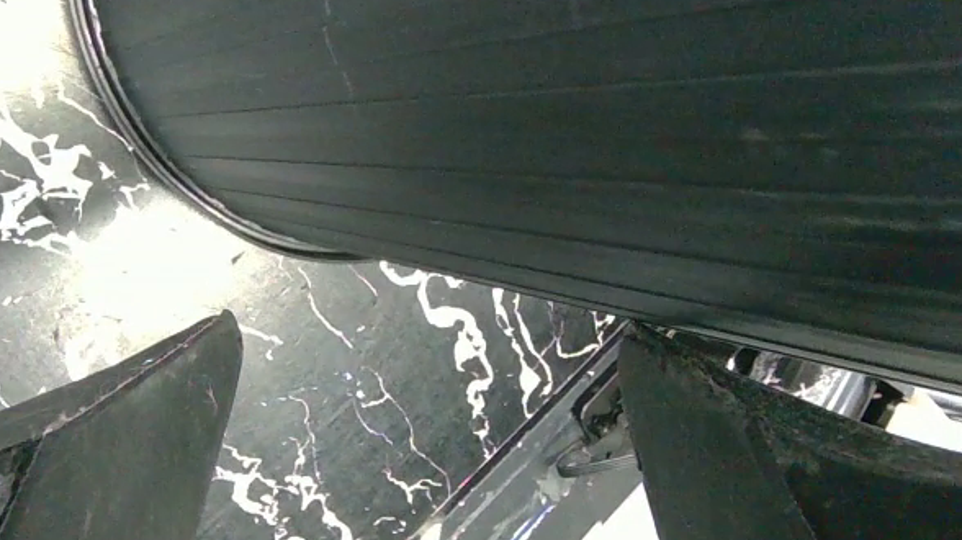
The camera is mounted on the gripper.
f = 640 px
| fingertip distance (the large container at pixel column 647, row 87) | 7.6 centimeters |
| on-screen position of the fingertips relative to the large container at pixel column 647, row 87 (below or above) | below |
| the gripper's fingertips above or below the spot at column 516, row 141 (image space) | below |
